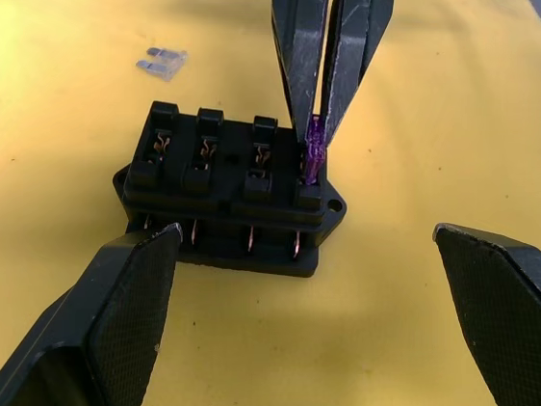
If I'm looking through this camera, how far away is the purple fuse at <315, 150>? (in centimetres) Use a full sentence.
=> The camera is separated from the purple fuse at <315, 150> by 11.3 centimetres.
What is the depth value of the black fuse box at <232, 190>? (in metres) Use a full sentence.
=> From where the picture was taken, the black fuse box at <232, 190> is about 0.116 metres away.
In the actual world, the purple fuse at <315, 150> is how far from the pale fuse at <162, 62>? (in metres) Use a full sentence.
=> Taking depth into account, the purple fuse at <315, 150> and the pale fuse at <162, 62> are 0.106 metres apart.
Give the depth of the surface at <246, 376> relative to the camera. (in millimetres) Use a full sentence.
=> The z-distance from the camera to the surface at <246, 376> is 115 millimetres.
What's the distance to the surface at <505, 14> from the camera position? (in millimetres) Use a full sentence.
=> The camera sees the surface at <505, 14> at a depth of 241 millimetres.
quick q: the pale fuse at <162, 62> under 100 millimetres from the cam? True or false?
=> false
